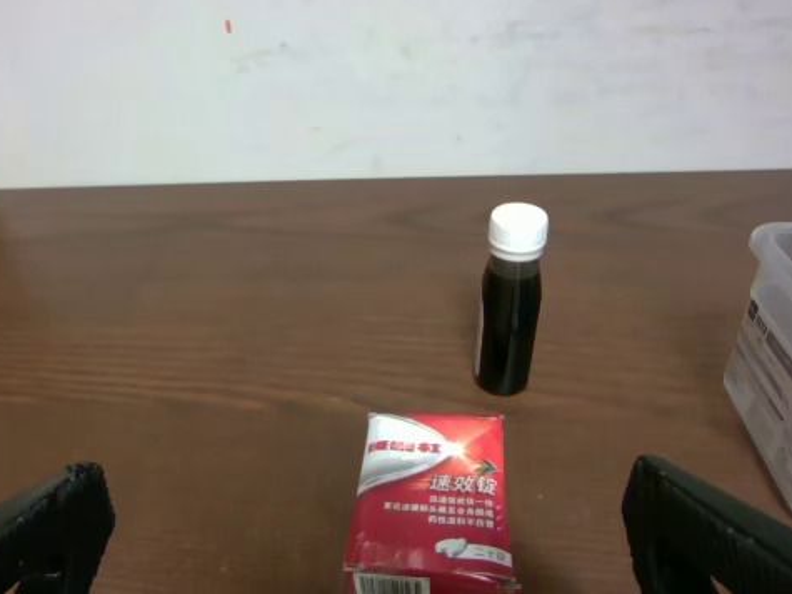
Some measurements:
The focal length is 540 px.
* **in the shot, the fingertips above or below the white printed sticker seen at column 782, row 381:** below
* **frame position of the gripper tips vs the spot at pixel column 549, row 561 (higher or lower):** higher
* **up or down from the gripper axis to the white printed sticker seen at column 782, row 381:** down
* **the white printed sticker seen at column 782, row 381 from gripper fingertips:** 25.5 cm
